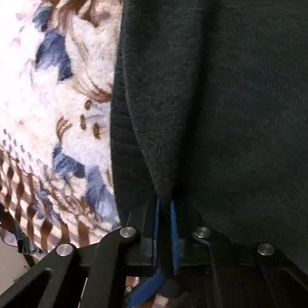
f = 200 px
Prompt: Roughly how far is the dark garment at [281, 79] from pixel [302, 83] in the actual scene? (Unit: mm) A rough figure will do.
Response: About 11 mm apart.

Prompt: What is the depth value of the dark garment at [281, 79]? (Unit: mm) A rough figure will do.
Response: It's roughly 68 mm from the lens.

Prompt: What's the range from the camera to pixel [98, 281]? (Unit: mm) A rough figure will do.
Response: I'd say 44 mm.

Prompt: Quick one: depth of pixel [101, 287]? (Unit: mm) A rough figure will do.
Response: Depth: 42 mm.

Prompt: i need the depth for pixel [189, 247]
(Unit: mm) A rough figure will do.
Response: I'd say 60 mm.

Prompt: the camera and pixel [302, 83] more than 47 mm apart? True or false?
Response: true

